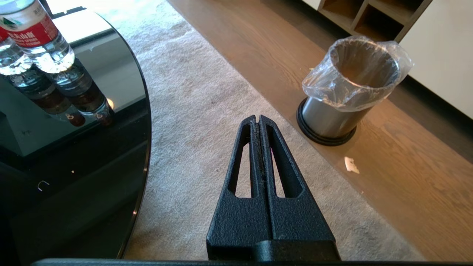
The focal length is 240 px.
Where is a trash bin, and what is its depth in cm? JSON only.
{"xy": [363, 67], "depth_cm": 75.8}
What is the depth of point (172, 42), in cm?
110.9
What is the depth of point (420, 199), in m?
0.802
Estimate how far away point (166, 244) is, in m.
0.701
